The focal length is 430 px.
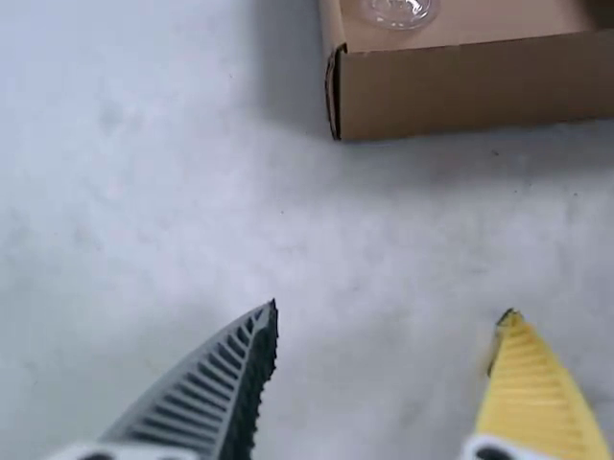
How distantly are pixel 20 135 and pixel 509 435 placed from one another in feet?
0.722

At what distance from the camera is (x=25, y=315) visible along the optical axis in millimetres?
168

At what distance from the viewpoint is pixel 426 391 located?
15.1 centimetres

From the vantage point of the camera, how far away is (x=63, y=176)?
19.1 cm

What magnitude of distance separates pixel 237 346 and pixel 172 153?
11.7cm

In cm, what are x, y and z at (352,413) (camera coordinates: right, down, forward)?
(1.5, 6.3, 15.0)

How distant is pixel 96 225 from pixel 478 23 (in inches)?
7.70

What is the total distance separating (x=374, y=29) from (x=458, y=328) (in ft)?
0.457

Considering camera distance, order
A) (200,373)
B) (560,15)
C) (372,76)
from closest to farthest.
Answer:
(200,373), (372,76), (560,15)

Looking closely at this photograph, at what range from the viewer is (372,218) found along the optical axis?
0.176 m

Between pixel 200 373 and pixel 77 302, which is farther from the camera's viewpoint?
pixel 77 302

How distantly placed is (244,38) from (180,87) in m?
0.038

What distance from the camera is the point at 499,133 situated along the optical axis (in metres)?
0.185

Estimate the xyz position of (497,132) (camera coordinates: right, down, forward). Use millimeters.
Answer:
(80, -42, 185)

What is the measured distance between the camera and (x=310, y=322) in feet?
0.532

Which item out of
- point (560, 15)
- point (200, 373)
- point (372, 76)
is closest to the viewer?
point (200, 373)

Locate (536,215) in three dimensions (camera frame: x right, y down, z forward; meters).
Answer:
(0.090, -0.006, 0.172)

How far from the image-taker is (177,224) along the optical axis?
0.590 feet

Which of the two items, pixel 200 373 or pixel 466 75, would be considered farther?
pixel 466 75

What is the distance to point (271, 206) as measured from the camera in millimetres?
180

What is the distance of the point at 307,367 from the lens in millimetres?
157

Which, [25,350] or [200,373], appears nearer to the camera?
[200,373]

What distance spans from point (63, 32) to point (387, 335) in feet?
0.708
